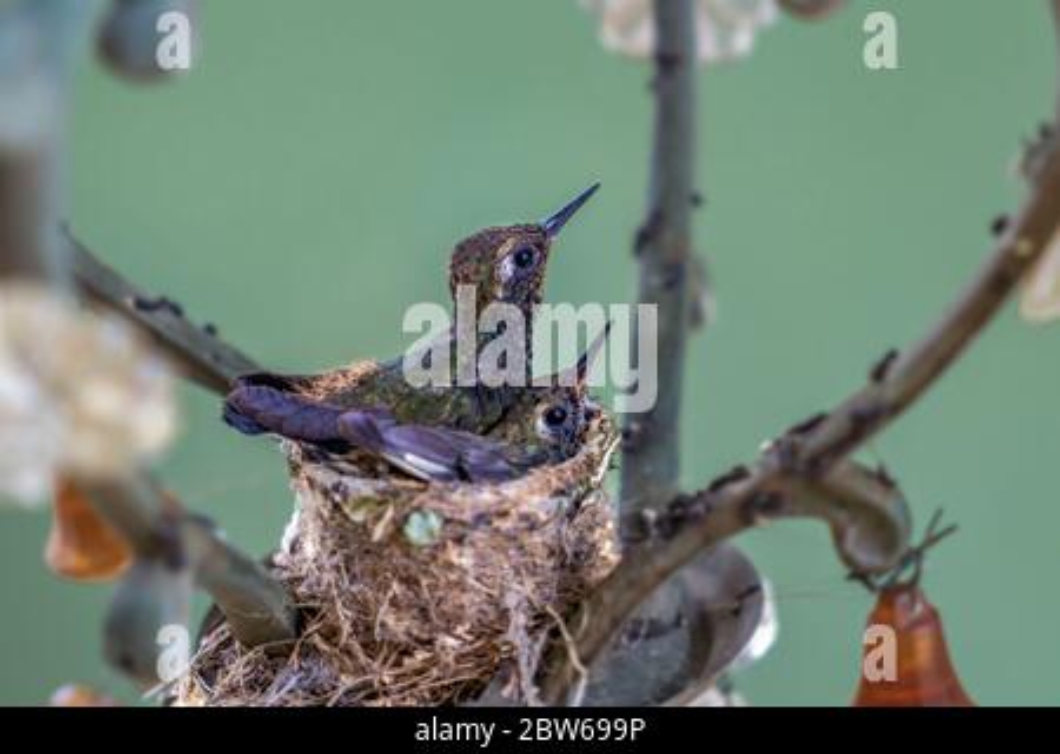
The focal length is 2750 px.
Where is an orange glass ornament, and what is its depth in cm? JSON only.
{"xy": [908, 656], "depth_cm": 36.7}
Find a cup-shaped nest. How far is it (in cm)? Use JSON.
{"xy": [422, 583], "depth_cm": 43.3}
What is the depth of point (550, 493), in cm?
44.7
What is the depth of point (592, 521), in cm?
45.3
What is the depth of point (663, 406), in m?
0.389
